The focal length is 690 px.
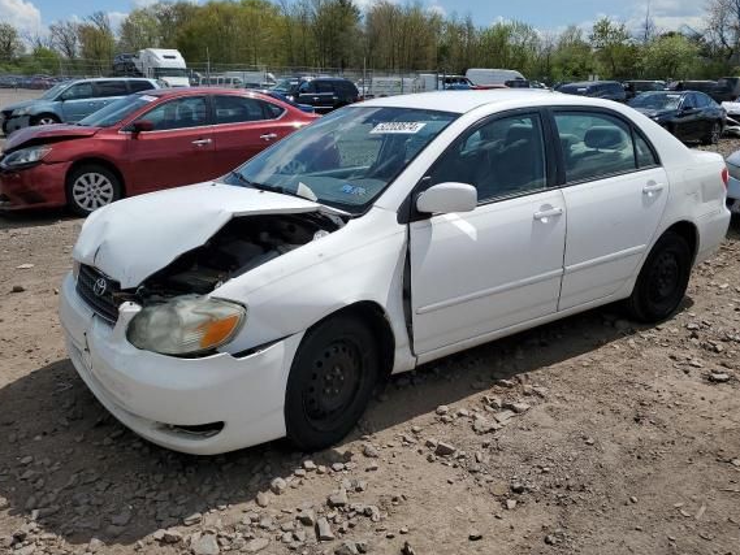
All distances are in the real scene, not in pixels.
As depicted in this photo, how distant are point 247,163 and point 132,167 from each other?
15.1 ft

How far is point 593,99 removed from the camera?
4.61 meters

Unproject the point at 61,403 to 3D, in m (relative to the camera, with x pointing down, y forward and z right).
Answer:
(0.69, 3.82, -1.69)

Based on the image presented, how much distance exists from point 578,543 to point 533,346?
6.53ft

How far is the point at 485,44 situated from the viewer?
2938 inches

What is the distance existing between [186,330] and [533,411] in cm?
195

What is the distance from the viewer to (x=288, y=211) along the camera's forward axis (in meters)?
3.37

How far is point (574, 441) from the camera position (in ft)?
11.4

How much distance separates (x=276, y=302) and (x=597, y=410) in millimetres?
1963

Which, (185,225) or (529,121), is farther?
(529,121)

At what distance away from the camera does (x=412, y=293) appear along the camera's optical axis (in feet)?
11.3

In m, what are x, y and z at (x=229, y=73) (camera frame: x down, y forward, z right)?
(-11.54, 39.42, -7.93)

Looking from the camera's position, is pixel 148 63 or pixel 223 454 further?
pixel 148 63

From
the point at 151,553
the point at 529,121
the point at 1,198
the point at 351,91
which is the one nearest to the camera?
the point at 151,553

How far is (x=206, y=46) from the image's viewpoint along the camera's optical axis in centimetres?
6524

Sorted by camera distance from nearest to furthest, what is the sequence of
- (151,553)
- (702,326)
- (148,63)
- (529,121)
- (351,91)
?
(151,553) → (529,121) → (702,326) → (351,91) → (148,63)

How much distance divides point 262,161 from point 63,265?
303 cm

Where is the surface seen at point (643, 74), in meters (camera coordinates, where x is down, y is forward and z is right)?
(-18.58, 63.02, 25.02)

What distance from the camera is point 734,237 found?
7.77 m

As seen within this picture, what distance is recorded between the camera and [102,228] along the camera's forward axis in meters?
3.53

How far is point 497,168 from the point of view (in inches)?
154

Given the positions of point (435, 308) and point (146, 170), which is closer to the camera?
point (435, 308)

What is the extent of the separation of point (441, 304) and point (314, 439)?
0.94 m
